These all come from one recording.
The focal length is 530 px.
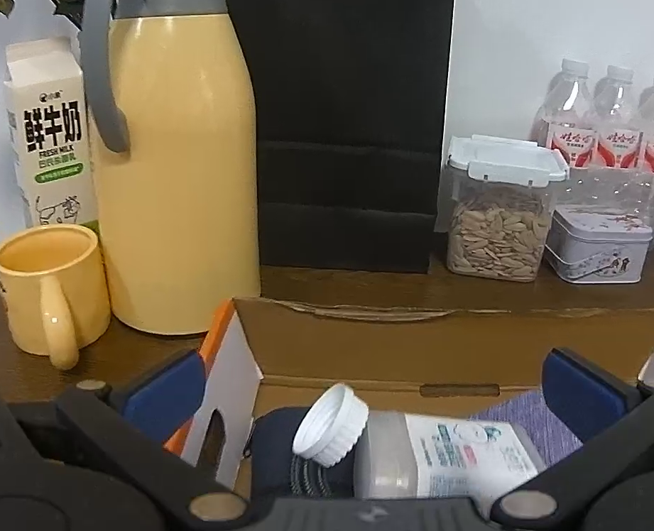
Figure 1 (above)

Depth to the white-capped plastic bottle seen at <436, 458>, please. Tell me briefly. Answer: Depth: 21.4 cm.
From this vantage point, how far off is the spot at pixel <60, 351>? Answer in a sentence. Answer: The camera is 33.7 cm from the spot at pixel <60, 351>.
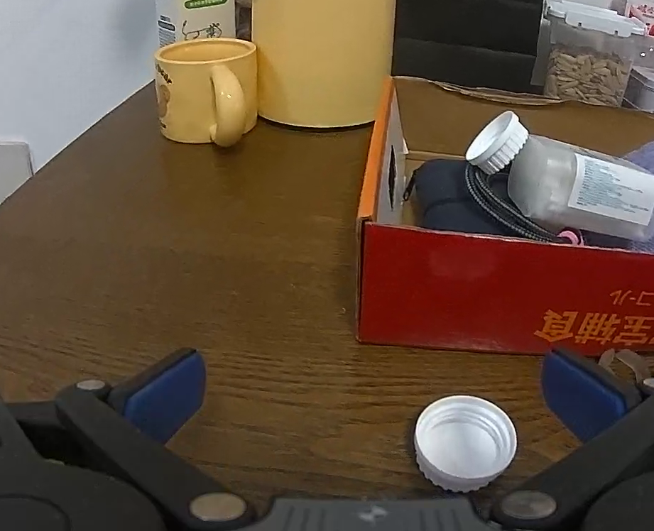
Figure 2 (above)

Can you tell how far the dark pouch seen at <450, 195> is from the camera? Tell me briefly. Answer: 31.9 cm, roughly.
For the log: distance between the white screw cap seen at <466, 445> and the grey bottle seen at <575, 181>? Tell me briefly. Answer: approx 15.3 cm
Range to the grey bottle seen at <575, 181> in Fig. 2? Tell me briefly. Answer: Roughly 25.8 cm from the viewpoint.
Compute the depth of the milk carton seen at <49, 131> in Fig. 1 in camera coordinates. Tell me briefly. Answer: Roughly 44.0 cm.
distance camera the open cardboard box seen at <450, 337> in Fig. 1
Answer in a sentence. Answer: I'd estimate 35.0 cm.
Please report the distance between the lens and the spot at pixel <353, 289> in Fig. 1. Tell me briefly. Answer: Looks like 51.1 cm.
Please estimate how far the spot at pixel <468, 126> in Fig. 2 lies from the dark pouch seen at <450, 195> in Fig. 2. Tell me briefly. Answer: Estimated: 11.9 cm.
